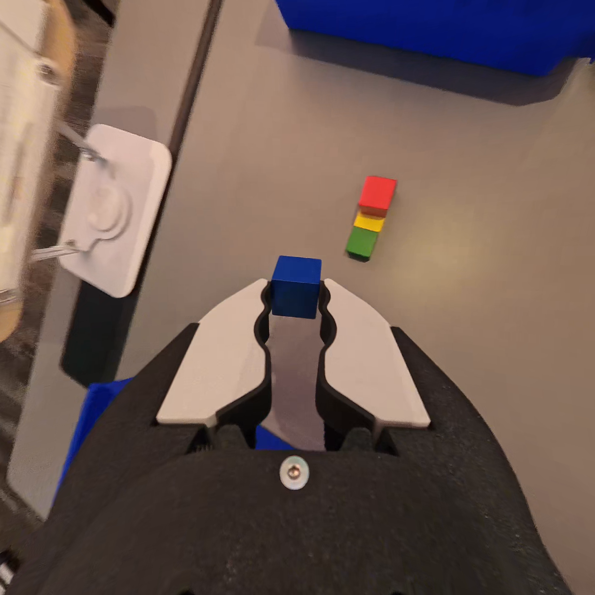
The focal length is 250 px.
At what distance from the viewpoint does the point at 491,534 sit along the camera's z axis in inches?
1.67

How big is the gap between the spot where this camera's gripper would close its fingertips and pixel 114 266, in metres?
0.352

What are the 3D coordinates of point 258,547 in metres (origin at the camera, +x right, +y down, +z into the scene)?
(-0.006, 0.040, 0.040)

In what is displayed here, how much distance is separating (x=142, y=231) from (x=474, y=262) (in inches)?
16.01

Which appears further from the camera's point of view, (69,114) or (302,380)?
(69,114)

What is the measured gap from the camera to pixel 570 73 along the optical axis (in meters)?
0.212

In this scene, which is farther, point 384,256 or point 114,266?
point 114,266

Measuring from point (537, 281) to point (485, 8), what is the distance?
0.216 metres

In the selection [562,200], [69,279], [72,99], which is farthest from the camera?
[72,99]

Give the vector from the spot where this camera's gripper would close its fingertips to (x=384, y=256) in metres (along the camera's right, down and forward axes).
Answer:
(0.092, -0.035, 0.117)

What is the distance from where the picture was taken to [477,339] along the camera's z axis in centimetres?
23.8

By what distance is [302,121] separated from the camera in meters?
0.282

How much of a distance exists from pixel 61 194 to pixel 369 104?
6.291ft

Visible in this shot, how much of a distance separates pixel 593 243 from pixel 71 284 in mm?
644

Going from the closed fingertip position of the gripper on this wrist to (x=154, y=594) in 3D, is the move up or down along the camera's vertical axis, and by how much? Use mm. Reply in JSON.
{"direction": "down", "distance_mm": 51}

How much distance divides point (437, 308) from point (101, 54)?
203.9cm

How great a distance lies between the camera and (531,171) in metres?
0.222

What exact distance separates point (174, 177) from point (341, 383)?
369mm

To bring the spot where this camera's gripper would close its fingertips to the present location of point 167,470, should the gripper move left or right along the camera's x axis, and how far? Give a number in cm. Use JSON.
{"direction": "left", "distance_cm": 2.5}

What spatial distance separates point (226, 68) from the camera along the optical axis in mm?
308

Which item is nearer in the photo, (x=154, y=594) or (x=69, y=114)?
(x=154, y=594)

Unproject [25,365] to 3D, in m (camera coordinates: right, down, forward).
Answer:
(-1.769, 0.444, 1.622)

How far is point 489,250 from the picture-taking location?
0.766ft

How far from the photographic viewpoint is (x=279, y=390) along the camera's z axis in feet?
0.988

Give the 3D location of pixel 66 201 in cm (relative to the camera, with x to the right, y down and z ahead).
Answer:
(-132.6, -55.3, 143.5)

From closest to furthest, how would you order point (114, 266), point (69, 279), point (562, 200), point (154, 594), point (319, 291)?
point (154, 594) < point (319, 291) < point (562, 200) < point (114, 266) < point (69, 279)

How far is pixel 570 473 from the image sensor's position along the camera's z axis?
0.220 metres
